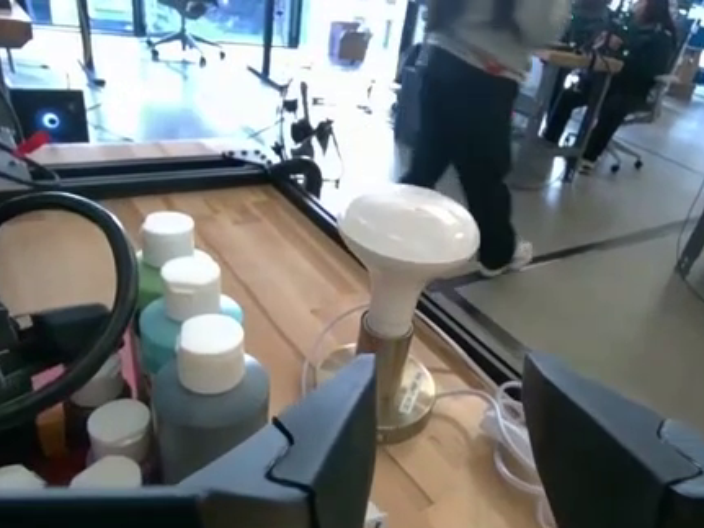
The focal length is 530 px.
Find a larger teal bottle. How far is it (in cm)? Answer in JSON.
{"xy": [191, 275], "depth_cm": 25.0}
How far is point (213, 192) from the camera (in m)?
0.698
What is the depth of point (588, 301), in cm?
244.2
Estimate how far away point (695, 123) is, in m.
5.207
